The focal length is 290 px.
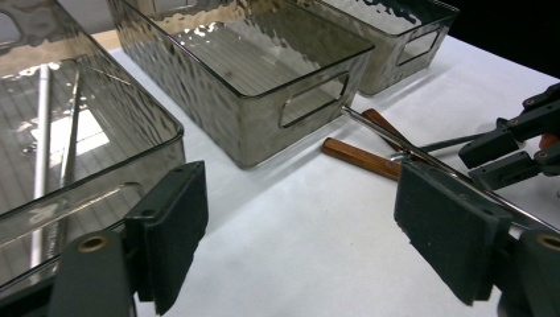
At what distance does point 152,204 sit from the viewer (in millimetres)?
71

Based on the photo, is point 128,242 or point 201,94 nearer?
point 128,242

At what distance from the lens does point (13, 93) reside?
0.279 m

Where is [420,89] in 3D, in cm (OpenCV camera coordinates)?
(18.2, -8.9, 36.5)

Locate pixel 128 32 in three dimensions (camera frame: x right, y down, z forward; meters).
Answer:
(-0.161, -0.136, 0.306)

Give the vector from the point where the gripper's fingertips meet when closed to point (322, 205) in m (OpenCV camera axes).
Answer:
(0.025, 0.031, 0.117)

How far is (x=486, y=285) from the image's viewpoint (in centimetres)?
6.7

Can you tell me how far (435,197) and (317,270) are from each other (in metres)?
0.133

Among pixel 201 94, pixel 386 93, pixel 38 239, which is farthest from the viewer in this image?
pixel 386 93

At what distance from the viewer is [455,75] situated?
399 mm

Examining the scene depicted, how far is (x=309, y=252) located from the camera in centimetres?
20.1

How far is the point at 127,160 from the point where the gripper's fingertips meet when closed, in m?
0.093

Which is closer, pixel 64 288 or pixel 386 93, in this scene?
pixel 64 288

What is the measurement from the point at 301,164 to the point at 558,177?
0.842 feet

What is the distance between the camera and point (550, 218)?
245mm

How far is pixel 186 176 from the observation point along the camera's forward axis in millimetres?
87

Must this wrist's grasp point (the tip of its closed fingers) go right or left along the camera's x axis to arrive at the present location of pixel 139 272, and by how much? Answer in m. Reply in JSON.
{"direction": "left", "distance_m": 0.043}

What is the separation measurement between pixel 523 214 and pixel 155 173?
0.930 ft

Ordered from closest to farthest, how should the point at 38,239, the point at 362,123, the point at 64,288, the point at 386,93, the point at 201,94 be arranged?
the point at 64,288, the point at 38,239, the point at 201,94, the point at 362,123, the point at 386,93

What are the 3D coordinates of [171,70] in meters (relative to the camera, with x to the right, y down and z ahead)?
(-0.099, -0.081, 0.263)

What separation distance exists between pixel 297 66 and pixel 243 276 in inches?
10.05

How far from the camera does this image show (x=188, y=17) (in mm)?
396

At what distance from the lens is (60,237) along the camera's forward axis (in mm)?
185

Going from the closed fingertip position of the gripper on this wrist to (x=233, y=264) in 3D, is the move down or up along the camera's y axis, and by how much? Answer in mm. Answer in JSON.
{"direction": "down", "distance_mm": 65}

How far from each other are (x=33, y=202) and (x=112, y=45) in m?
0.310

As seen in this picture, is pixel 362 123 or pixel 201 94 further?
pixel 362 123

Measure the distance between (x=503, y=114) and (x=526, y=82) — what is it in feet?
0.378
